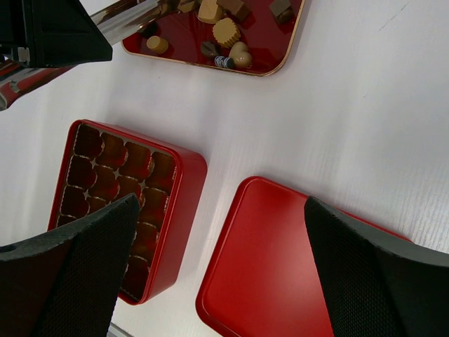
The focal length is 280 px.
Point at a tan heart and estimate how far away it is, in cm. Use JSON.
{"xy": [239, 54], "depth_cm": 30.5}
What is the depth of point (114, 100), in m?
0.403
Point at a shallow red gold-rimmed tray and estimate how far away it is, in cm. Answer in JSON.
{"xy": [269, 40], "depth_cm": 30.2}
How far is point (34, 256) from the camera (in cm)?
6.9
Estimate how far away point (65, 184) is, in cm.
36.8
